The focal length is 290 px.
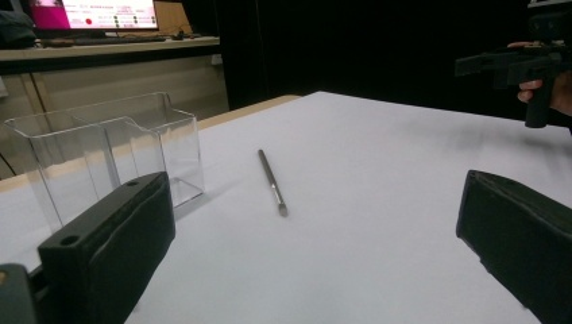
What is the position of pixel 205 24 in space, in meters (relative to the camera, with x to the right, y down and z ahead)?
(-0.597, -1.014, 2.158)

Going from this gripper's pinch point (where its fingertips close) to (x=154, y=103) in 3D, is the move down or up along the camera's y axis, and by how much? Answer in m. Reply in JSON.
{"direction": "up", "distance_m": 0.068}

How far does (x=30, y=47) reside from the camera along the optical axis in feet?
3.85

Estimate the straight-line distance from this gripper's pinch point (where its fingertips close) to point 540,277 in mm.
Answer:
71

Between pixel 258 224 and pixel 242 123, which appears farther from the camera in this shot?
pixel 242 123

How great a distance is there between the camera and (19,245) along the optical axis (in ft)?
0.80

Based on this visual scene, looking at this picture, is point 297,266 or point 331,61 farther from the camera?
point 331,61

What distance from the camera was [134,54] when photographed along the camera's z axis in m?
1.08

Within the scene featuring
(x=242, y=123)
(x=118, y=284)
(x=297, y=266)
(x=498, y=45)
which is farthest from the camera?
(x=498, y=45)

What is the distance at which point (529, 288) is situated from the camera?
0.204 feet

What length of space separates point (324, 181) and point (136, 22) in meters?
1.83

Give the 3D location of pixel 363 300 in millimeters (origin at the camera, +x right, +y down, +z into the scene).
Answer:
(52, 93, 196)

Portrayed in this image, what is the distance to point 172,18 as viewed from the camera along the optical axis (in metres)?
2.09

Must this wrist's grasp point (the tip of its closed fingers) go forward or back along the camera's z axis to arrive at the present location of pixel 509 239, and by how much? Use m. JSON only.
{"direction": "back", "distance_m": 0.047}

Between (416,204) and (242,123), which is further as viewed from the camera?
(242,123)

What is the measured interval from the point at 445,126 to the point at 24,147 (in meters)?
0.56

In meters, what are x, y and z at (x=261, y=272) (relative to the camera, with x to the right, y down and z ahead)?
(-0.019, 0.082, 0.218)

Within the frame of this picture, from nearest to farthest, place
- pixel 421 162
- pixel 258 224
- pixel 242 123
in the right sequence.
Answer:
pixel 258 224 → pixel 421 162 → pixel 242 123

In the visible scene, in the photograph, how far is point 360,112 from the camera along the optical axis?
0.59m

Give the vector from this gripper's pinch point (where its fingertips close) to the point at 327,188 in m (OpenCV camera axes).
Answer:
(0.036, 0.022, 0.215)

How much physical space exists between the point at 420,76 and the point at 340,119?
2.487 ft

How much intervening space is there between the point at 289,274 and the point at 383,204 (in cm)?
13.5

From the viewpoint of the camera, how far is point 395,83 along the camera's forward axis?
120.6 centimetres

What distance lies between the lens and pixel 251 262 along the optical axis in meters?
0.23

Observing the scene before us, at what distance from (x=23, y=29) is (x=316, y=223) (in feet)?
4.84

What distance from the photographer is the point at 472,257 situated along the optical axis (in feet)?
0.77

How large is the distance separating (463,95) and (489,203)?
3.841ft
